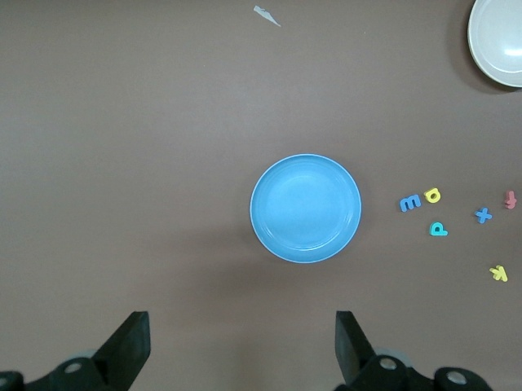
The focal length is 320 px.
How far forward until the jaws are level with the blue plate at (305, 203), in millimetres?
416mm
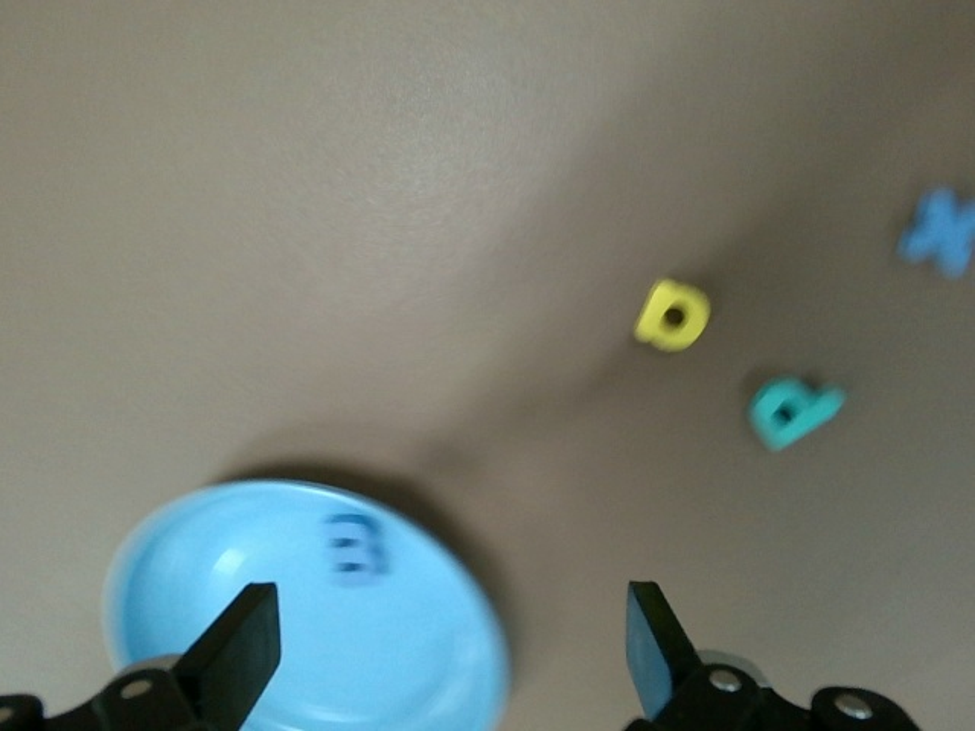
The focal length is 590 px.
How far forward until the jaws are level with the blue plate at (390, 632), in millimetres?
129mm
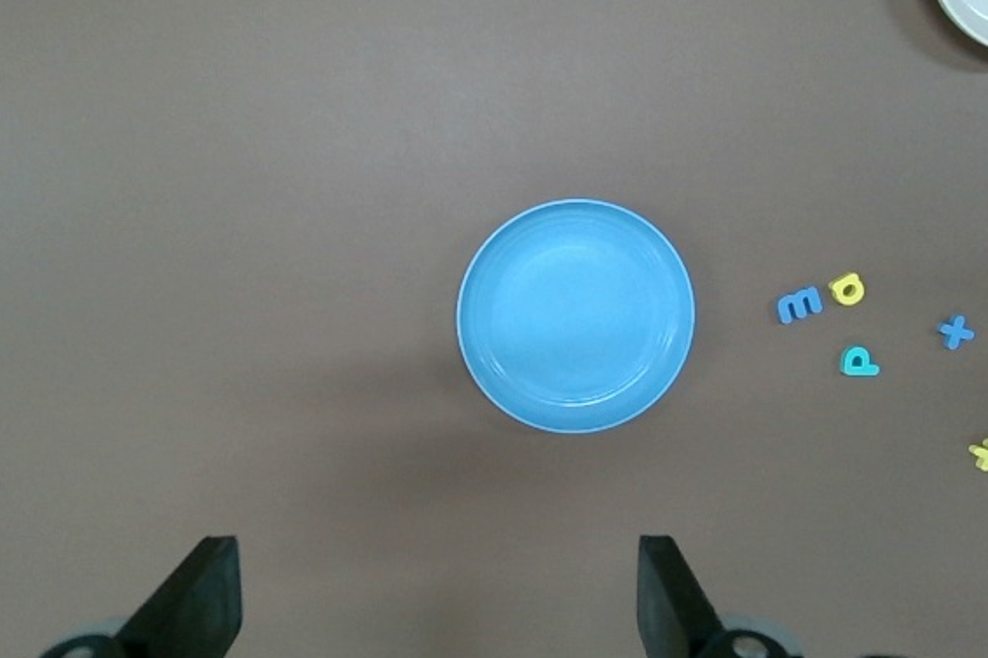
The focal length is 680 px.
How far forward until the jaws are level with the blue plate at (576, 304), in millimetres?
416mm
